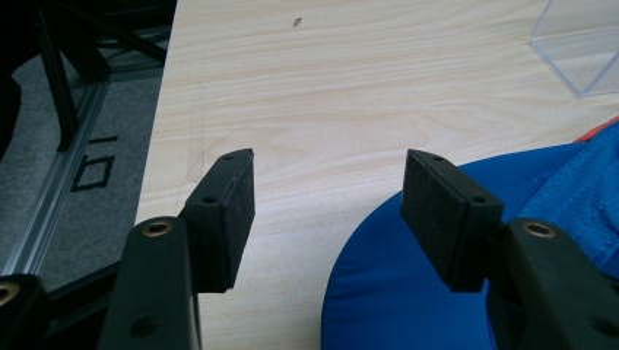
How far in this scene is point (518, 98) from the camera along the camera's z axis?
209 mm

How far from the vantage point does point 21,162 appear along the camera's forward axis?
98.8cm

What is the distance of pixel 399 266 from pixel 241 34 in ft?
0.751

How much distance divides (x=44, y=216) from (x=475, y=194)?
1128mm

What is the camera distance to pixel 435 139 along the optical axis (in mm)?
195

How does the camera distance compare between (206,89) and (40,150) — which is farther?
(40,150)

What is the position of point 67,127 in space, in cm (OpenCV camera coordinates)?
(-78.9, -15.6, 102.5)

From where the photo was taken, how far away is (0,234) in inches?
33.82

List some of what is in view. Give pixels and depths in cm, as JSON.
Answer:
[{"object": "blue brim", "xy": [408, 290], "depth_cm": 14.0}]

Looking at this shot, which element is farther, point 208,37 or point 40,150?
point 40,150

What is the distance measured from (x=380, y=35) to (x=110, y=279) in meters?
0.253

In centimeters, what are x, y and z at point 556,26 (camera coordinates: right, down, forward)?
(18.2, -10.9, 23.2)

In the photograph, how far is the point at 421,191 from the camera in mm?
97

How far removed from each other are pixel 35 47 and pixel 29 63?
0.756 feet

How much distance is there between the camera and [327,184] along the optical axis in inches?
7.15

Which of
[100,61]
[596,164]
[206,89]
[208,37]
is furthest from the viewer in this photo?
[100,61]

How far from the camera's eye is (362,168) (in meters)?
0.187

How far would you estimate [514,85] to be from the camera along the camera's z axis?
8.49 inches
